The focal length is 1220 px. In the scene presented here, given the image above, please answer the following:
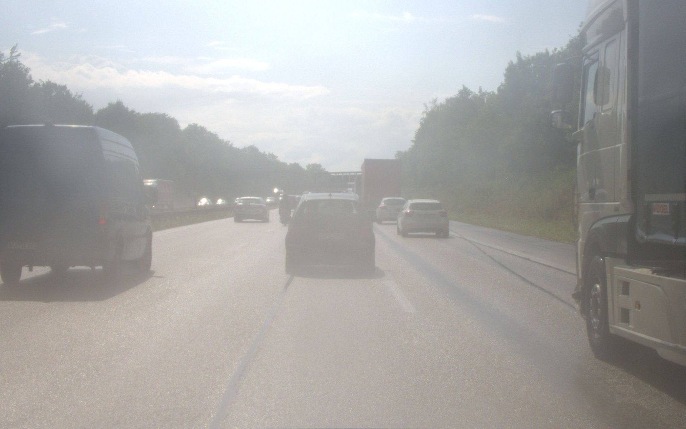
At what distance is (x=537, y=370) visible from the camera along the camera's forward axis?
10.9m

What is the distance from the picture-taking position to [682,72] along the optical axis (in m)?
8.86

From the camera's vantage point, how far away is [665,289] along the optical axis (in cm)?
930

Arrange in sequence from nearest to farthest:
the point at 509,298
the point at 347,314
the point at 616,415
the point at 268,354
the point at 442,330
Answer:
the point at 616,415 < the point at 268,354 < the point at 442,330 < the point at 347,314 < the point at 509,298

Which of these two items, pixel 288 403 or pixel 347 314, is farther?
pixel 347 314

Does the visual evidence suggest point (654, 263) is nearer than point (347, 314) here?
Yes

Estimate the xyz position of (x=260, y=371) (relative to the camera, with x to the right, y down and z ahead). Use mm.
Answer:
(-678, 1364, 10385)

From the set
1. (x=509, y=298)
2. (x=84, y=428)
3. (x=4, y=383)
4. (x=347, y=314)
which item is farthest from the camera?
(x=509, y=298)

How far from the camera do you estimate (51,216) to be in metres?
18.8

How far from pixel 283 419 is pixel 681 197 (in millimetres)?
3249

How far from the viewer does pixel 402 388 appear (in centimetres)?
958

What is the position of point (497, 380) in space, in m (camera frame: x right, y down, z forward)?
(1.29, 1.39, 10.02)

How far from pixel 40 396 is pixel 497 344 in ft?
17.1

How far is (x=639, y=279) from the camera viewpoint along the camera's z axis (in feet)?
33.3

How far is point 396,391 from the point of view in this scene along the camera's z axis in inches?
374

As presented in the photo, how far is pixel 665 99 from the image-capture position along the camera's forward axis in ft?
32.3

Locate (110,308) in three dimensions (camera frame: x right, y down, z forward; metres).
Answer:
(-3.00, 1.27, 15.99)

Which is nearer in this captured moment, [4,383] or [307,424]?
[307,424]

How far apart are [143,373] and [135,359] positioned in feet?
3.31

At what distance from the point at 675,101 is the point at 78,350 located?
5981 millimetres

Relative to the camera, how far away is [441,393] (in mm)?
9451

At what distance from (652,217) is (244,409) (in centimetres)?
361

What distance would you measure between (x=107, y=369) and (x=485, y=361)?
3378mm
